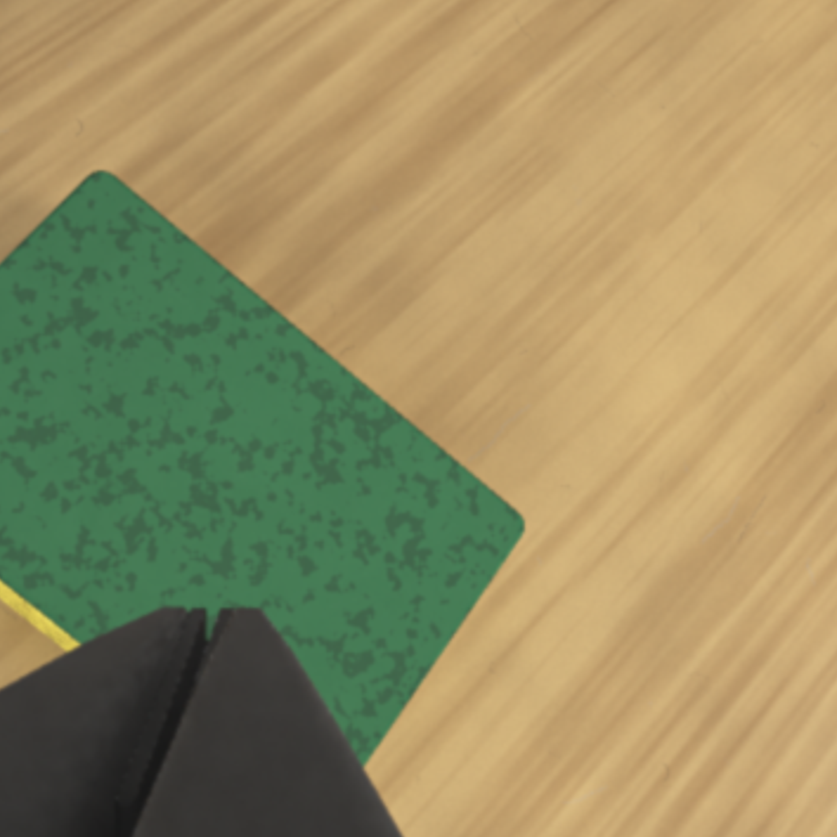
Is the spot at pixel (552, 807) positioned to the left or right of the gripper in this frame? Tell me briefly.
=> Looks like right.
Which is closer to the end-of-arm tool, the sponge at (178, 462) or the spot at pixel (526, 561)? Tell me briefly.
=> The sponge at (178, 462) is the closer one.
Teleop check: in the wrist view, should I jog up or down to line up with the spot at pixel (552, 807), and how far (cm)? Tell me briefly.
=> Jog 10.9 centimetres down.
